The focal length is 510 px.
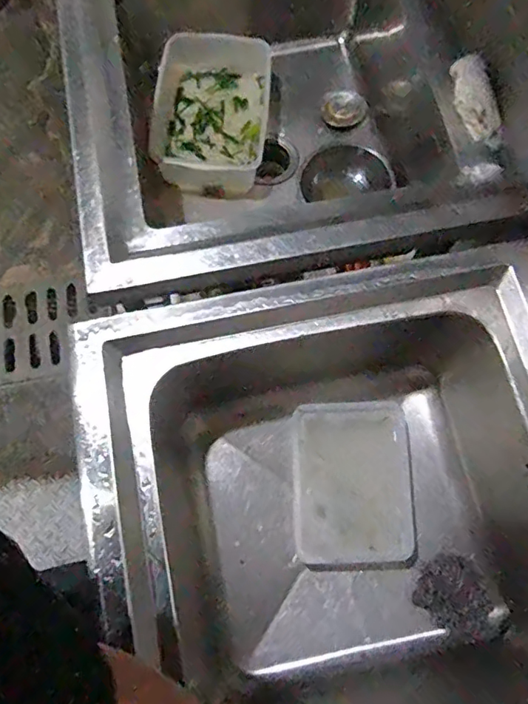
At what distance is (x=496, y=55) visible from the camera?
0.637m

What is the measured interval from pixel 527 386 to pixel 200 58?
0.765 metres

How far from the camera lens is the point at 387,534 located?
0.739 metres

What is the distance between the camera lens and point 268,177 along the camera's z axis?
2.924 ft

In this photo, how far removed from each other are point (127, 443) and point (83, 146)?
371 mm

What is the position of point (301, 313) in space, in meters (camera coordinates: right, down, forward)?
(0.047, -0.048, 0.649)

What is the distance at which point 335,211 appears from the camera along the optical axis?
0.623m

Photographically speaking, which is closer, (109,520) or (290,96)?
(109,520)

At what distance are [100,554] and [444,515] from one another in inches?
20.13

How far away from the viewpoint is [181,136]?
91.2cm

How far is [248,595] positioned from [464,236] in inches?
23.31

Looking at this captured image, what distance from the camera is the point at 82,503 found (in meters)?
0.564

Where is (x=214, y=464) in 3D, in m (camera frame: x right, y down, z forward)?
(-0.079, 0.180, 0.820)

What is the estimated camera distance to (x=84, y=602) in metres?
0.540

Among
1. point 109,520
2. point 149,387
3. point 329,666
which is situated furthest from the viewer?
point 329,666

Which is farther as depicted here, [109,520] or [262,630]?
[262,630]

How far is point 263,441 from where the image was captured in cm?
83.7

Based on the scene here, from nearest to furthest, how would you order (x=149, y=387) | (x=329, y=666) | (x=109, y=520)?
(x=109, y=520), (x=149, y=387), (x=329, y=666)

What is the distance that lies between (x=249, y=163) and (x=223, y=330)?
0.378 meters

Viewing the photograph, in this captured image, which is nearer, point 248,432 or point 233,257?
point 233,257

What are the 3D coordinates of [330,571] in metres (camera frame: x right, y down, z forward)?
(0.101, 0.336, 0.786)

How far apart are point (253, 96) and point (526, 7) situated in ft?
1.530

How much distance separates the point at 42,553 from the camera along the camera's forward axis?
541 mm
